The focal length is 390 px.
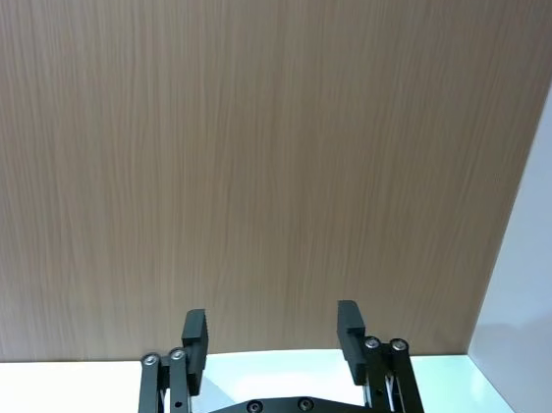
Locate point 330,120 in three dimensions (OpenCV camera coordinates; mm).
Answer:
(62, -99, 443)

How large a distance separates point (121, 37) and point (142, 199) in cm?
17.9

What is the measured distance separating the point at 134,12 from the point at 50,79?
11.4 cm

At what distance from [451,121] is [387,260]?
19.4 centimetres

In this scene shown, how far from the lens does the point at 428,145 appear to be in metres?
0.47

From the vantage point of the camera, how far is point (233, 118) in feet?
1.41

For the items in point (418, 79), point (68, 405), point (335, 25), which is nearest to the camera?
point (335, 25)

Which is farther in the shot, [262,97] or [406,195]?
[406,195]

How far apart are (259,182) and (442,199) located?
0.23m

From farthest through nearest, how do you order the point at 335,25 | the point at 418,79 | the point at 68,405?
the point at 68,405 > the point at 418,79 > the point at 335,25

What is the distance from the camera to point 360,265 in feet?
1.71

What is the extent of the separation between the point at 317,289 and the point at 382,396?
41.0 cm

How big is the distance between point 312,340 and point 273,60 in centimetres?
38.6

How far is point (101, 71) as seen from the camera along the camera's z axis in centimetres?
39.6

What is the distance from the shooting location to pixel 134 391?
49.1 cm

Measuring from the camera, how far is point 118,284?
0.49 m

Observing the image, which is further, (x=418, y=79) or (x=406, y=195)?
(x=406, y=195)

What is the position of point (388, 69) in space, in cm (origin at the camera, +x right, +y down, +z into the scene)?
(12.5, -15.3, 42.9)

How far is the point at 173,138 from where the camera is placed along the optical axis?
0.43m

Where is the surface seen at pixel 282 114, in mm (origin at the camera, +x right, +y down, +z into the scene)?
(7, -104, 435)

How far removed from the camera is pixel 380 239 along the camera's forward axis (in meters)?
0.51

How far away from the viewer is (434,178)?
19.09 inches
